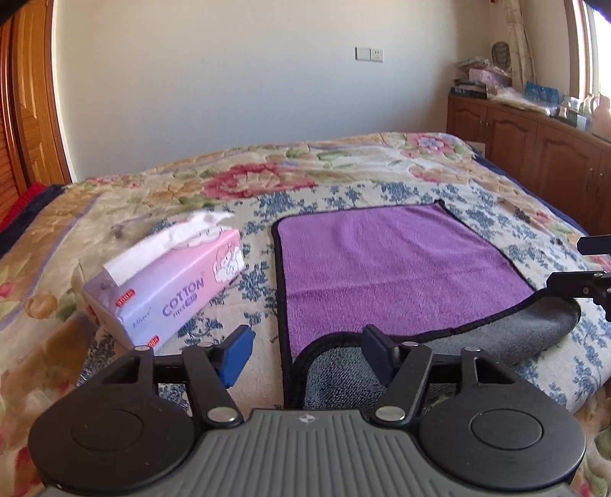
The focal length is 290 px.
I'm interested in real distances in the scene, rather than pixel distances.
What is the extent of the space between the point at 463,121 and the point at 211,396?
190.4 centimetres

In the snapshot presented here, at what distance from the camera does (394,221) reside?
390 mm

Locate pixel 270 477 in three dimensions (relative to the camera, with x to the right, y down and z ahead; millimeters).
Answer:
(-7, 39, 41)

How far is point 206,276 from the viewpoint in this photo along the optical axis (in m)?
0.251

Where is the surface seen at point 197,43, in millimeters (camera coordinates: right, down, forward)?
(-587, -1175, 1079)

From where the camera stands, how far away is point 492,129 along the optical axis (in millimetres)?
1189

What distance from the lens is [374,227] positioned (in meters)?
0.376

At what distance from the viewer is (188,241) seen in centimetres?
22.9

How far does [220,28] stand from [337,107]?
0.815 m

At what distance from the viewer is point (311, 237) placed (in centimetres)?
35.8

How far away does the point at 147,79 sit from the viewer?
3.681 ft

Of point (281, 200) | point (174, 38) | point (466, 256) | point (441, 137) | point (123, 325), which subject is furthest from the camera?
point (174, 38)

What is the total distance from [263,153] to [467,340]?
2.448 feet

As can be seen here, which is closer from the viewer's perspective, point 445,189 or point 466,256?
point 466,256

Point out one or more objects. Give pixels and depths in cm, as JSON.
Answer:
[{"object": "flowered bed", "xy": [114, 214], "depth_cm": 51.5}]

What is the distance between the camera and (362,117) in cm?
150.0

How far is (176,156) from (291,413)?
5.541 feet

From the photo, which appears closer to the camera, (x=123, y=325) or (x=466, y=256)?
(x=123, y=325)
